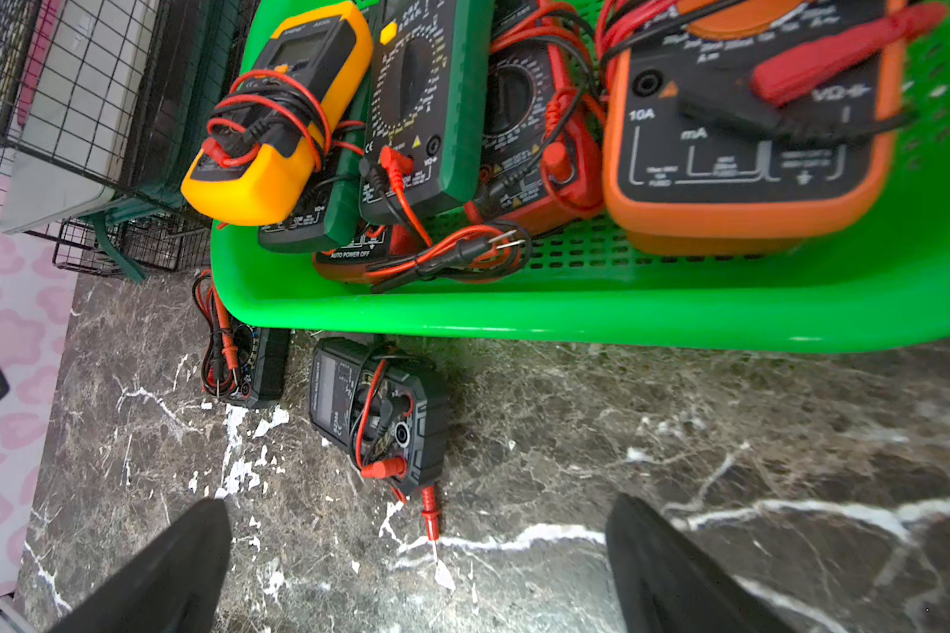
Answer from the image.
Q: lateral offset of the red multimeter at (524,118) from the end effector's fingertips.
right by 57 mm
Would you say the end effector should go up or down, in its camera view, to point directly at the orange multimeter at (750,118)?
up
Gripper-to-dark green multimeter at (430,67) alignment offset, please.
right by 5 mm, then up by 91 mm
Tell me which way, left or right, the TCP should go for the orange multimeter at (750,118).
right
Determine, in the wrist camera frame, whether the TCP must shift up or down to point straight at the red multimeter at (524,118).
up
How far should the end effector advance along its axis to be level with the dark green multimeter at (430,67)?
172 mm
